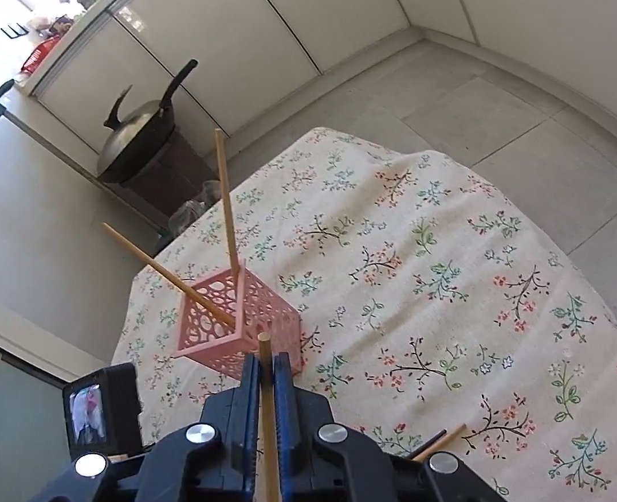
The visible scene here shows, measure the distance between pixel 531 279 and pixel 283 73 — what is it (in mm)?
1098

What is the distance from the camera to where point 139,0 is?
2.621 feet

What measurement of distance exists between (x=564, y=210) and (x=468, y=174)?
0.337m

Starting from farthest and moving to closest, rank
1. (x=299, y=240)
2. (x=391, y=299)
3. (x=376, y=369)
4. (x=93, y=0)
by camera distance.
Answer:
(x=93, y=0) → (x=299, y=240) → (x=391, y=299) → (x=376, y=369)

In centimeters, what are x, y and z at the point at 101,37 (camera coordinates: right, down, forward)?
(-62.7, -70.3, 83.1)

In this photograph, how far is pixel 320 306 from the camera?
0.359m

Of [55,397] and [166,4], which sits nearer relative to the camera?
[55,397]

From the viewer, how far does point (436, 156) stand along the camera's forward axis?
402 mm

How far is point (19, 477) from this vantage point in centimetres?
28.0

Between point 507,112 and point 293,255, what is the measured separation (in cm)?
70.4

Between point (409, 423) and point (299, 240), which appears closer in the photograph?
point (409, 423)

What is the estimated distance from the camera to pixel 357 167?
438 mm

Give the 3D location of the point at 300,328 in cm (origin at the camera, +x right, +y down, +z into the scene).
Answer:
(-0.8, 7.9, 35.6)

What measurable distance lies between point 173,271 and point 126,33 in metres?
0.874

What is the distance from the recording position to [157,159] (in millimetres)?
908

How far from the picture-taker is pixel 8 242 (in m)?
0.578

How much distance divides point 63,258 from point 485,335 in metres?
0.889

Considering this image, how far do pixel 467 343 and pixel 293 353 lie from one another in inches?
6.29

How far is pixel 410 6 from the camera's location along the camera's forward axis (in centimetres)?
96.2

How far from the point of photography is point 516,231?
29.0 cm

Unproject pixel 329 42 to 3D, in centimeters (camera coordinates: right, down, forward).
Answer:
(9.2, -72.2, 107.4)

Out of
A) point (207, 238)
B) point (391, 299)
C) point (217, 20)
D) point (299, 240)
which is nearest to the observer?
point (391, 299)

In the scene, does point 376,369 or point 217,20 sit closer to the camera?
point 376,369
